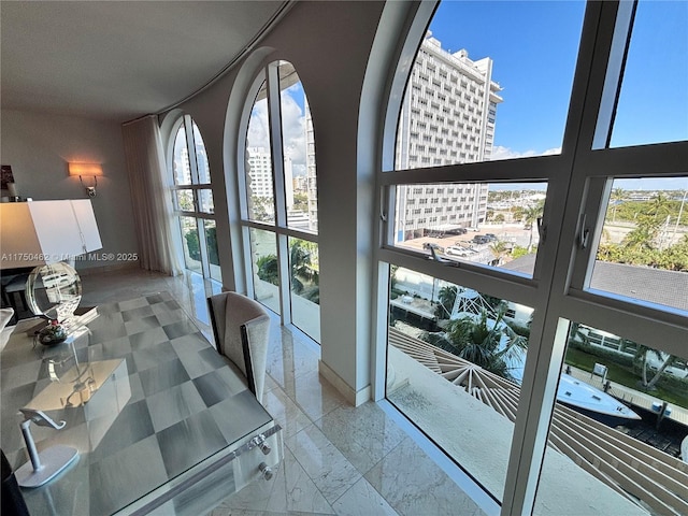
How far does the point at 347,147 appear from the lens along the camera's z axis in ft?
5.40

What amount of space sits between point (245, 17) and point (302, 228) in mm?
1580

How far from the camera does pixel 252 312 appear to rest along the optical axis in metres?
1.43

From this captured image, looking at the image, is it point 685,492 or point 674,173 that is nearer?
point 674,173

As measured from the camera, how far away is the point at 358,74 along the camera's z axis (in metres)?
1.48

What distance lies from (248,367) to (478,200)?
4.42 feet

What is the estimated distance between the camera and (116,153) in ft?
17.0

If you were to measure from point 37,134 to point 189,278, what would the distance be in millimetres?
3375

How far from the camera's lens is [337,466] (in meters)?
1.54

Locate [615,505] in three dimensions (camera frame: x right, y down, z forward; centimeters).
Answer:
(112, 102, 112)

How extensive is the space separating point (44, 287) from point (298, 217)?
1720 mm

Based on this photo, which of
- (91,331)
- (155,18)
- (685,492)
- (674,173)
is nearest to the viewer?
(674,173)

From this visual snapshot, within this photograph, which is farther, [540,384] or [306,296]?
[306,296]

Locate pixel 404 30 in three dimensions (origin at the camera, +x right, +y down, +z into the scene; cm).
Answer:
(31, -117, 140)

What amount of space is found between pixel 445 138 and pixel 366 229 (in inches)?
26.4

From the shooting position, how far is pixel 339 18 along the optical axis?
1.53 meters

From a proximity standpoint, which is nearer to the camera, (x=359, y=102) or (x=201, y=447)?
(x=201, y=447)

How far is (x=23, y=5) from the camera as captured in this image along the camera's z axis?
181cm

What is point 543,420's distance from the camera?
110 centimetres

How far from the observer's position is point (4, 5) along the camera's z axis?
179 centimetres

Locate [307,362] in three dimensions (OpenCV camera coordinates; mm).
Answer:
(-326, 949, 2471)

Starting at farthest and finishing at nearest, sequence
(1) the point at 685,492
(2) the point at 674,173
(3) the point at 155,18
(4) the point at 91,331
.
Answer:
1. (3) the point at 155,18
2. (4) the point at 91,331
3. (1) the point at 685,492
4. (2) the point at 674,173

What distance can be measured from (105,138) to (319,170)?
5.52 m
